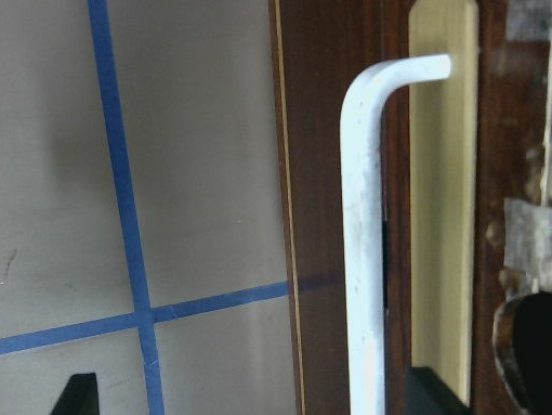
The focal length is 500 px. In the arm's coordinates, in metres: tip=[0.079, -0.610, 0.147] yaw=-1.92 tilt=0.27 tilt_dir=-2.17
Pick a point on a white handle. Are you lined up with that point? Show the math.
White handle: pixel (363, 266)
Going straight down, the gripper lands at: (163, 252)
Error right in the picture ≈ 0.041 m
Error up in the picture ≈ 0.033 m, after correcting for the viewing angle (in raw pixels, the point is below the landing spot)
Picture right, in the arm's axes = (cos(yaw), sin(yaw)) = (cos(-1.92), sin(-1.92)) = (-0.342, -0.940)
Picture up, in the arm's axes = (-sin(yaw), cos(yaw)) = (0.940, -0.342)
Move = error right × picture right + error up × picture up = 0.041 × (-0.342, -0.940) + 0.033 × (0.940, -0.342) = (0.017, -0.050) m
Goal = tip + move = (0.079, -0.610) + (0.017, -0.050) = (0.096, -0.660) m
Length of the move = √(0.017² + (-0.050)²) = 0.053 m
Lined up (within 0.02 m)? 0.053 ≥ 0.02, so no
